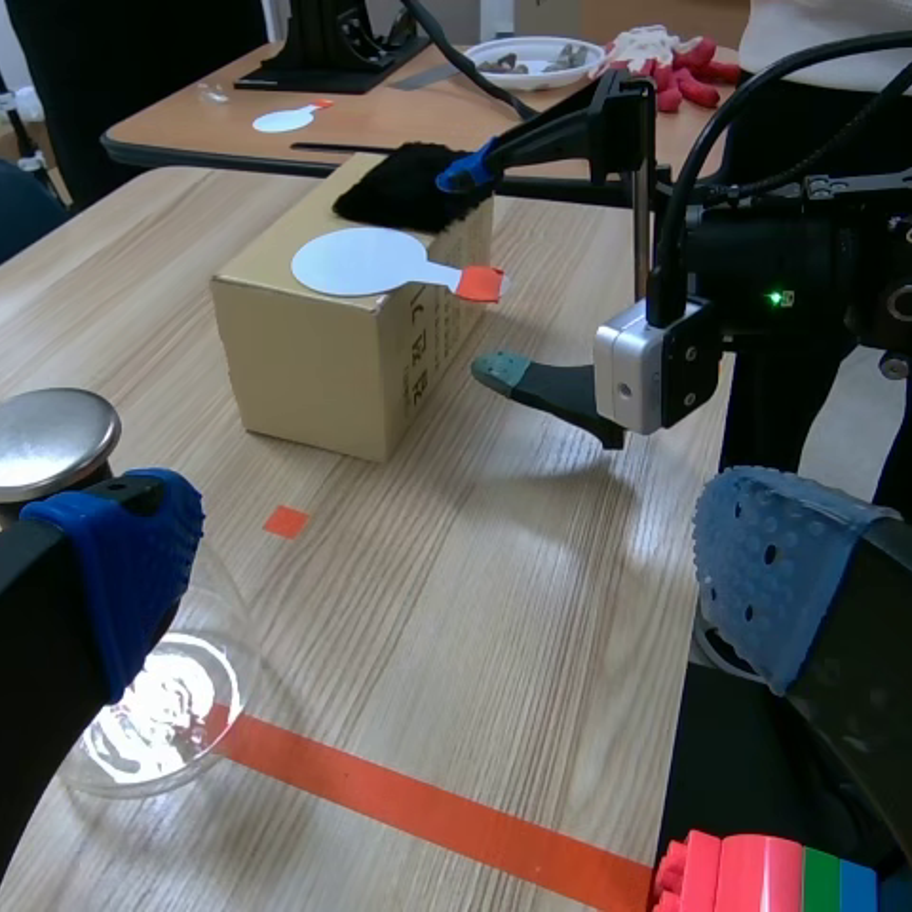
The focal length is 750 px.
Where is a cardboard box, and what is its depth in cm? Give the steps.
Pixel: (331, 371)
Endpoints: (266, 230), (408, 426)
Apparent size = √((408 − 266)² + (426 − 230)²) = 242 px
Real size ≈ 13.1 cm
Depth = focal length × real size / apparent size = 750 × 13.1 / 242 = 40.6 cm
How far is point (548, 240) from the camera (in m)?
0.582
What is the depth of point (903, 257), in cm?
28.1
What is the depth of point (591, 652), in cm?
32.1
